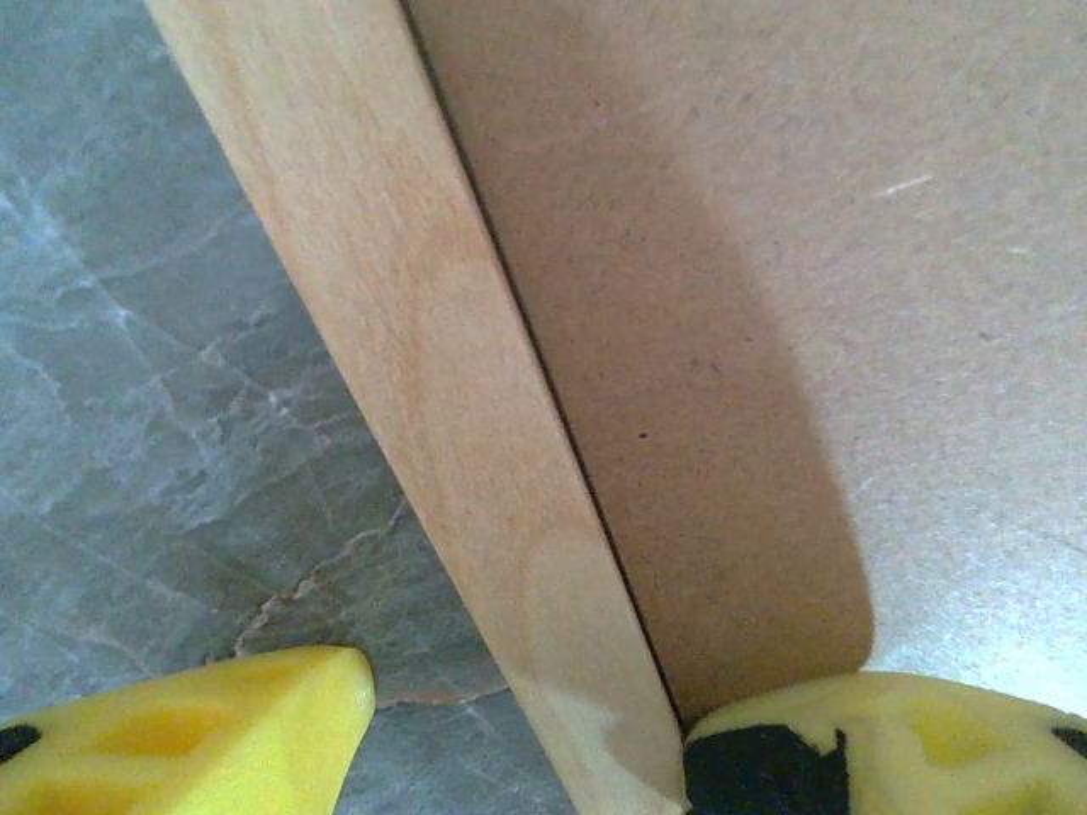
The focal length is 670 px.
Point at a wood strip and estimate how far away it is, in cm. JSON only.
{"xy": [315, 97], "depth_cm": 5.5}
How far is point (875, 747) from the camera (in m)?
0.062
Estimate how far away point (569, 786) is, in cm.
9.3
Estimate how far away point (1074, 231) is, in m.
0.062
